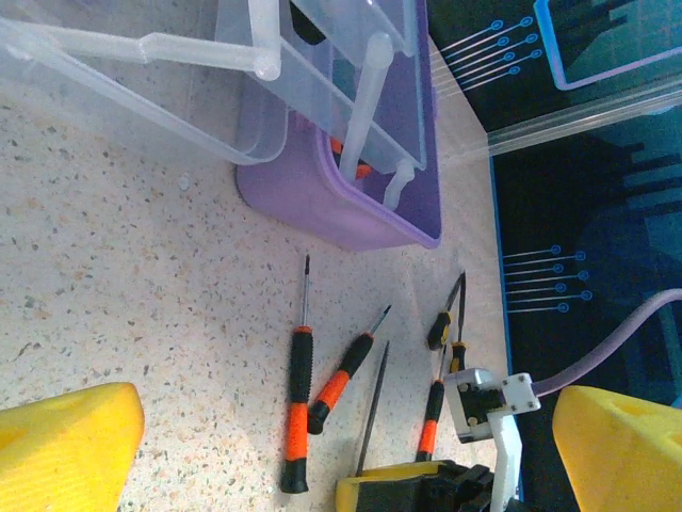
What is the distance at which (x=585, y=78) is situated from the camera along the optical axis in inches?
28.55

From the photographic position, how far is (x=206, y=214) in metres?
0.224

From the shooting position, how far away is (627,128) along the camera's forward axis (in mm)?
758

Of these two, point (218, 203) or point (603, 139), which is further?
point (603, 139)

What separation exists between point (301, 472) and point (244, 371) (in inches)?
2.63

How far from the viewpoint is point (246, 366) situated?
0.757ft

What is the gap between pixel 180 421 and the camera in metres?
0.192

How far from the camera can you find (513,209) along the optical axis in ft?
2.758

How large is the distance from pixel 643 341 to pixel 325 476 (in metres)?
0.627

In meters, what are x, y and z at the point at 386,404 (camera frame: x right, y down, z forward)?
(0.038, 0.126, 0.348)

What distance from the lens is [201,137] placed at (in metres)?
0.160

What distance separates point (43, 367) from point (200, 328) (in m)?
0.070

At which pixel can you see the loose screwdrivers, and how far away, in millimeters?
(296, 405), 248 millimeters

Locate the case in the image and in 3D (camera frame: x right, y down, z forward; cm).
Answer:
[352,208], at (0.6, -2.6, 23.0)

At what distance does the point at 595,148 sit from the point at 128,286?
85.8cm

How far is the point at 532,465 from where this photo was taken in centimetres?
69.4

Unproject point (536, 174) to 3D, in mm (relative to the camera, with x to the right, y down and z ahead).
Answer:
(395, -163, 833)

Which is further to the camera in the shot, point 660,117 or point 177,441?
point 660,117

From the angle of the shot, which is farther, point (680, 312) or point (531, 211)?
point (531, 211)
